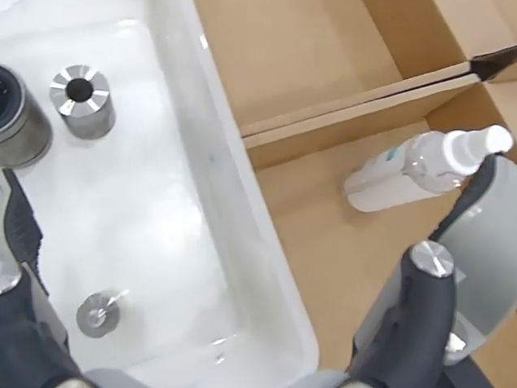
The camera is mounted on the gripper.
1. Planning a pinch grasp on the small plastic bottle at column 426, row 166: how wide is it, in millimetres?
38 millimetres.
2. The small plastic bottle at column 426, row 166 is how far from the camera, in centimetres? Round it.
23 centimetres.
